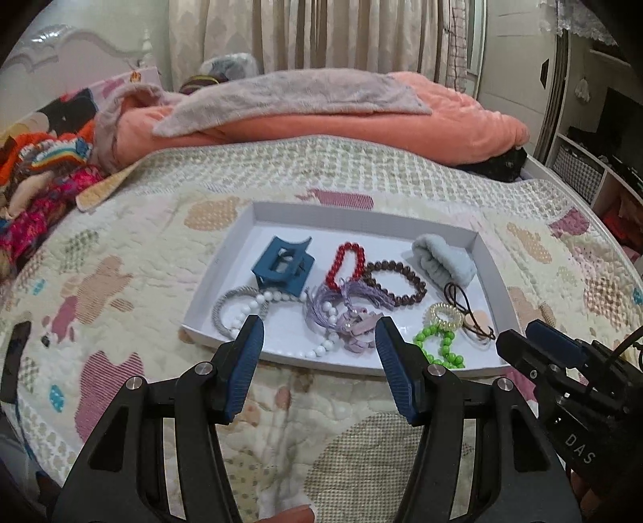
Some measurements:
- In this picture, how far from the camera is the shallow white cardboard tray at pixel column 257, row 215? Give it in centimetres.
- About 35.1 cm
- What depth would a depth sensor at the camera report for the mauve flower-shaped clip at pixel column 358, row 328? Give it in centimetres.
- About 22.2 cm
- closer to camera: the lilac tassel at pixel column 354, row 294 or the quilted cotton bedspread at pixel column 121, row 250?
- The lilac tassel
